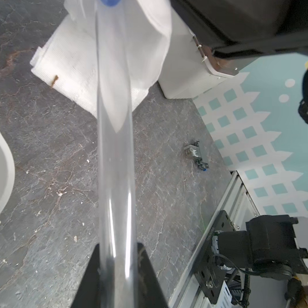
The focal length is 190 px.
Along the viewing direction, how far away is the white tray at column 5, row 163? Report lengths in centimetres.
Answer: 14 cm
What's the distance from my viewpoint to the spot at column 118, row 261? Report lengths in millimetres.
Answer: 67 mm
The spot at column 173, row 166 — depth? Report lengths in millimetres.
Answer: 444 mm
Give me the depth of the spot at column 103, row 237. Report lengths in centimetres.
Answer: 7 cm
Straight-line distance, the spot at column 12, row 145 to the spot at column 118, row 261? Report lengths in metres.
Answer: 0.21 m
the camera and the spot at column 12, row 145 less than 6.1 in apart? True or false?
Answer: false
